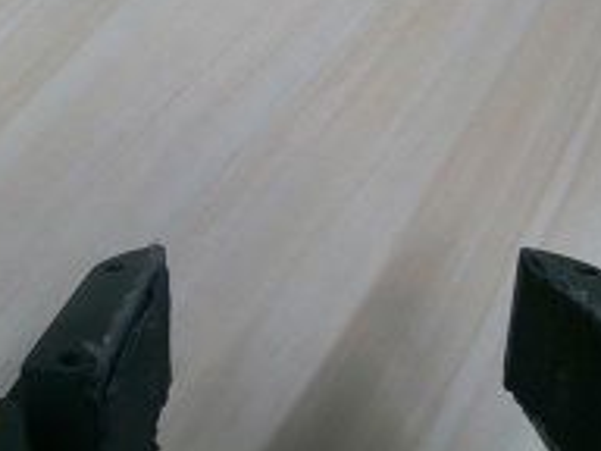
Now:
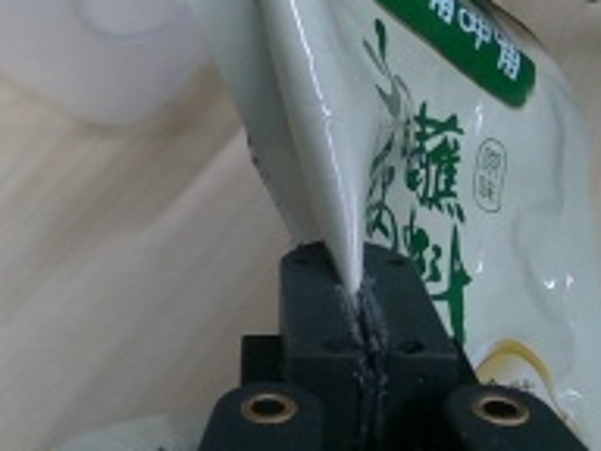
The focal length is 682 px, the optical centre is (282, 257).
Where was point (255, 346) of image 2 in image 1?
on the gripper
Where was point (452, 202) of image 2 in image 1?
out of view
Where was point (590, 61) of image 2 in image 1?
out of view
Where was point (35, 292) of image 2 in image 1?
out of view
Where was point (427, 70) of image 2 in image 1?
out of view
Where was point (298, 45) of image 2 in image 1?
out of view
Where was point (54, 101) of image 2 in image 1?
out of view
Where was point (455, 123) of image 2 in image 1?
out of view
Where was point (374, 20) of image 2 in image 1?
out of view
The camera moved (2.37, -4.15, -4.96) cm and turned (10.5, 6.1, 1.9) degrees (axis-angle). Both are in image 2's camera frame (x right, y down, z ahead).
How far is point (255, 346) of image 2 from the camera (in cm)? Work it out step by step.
In image 1: it moves with the camera, so can't triangulate
Depth ≈ 9.5 cm
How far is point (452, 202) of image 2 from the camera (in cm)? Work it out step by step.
In image 1: out of view, so can't triangulate
Depth ≈ 13.9 cm
